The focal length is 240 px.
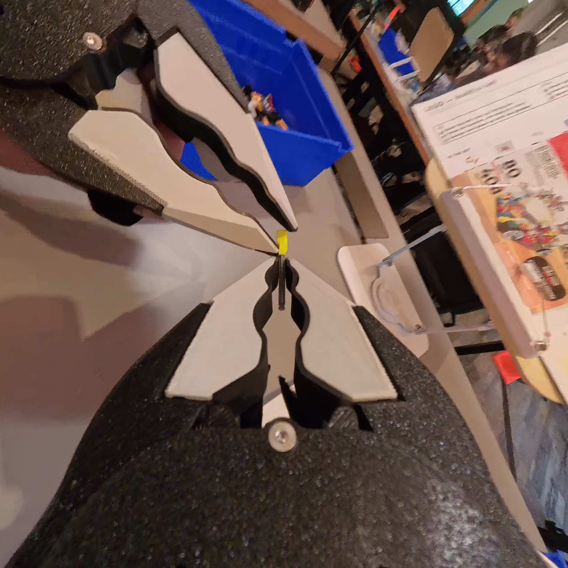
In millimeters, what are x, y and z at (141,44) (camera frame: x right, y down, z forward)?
(-59, -99, 99)

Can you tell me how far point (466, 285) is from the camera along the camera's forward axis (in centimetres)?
118.6

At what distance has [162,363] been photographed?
7.1 centimetres

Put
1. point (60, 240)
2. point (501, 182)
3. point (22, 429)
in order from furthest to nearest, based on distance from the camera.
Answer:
point (501, 182) > point (60, 240) > point (22, 429)

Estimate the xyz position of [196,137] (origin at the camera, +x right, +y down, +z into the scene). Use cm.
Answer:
(-4.5, -7.6, 12.4)

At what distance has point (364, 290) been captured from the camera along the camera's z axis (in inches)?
16.11

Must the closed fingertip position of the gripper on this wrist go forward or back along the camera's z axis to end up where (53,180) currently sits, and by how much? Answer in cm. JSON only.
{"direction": "forward", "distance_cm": 6.6}

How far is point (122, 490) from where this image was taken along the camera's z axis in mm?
43

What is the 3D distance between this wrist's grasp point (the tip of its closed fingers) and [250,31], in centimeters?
40.3

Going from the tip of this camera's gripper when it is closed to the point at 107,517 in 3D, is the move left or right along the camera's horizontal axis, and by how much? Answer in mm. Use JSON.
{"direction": "left", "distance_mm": 30}

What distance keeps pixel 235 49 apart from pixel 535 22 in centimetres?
746.4

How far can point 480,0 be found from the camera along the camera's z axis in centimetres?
476.1

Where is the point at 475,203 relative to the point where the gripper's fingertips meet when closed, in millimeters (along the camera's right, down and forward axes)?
(238, -85, 144)

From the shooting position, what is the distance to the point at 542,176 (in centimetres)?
29.0

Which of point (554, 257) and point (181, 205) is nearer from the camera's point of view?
point (181, 205)

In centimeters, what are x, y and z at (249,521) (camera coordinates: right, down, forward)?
(-0.6, 4.0, 4.0)

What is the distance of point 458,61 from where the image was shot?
8.669 ft

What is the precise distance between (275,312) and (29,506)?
0.773 ft

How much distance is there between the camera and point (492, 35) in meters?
3.48

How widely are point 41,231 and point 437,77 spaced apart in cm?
216.1

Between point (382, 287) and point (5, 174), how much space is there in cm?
48.3

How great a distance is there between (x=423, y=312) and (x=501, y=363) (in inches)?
115.49

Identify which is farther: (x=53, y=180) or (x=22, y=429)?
(x=53, y=180)

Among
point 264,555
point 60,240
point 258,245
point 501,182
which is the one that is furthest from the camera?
point 501,182

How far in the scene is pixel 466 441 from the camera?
0.179 feet

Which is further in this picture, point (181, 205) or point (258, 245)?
point (258, 245)

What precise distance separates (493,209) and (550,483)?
3565mm
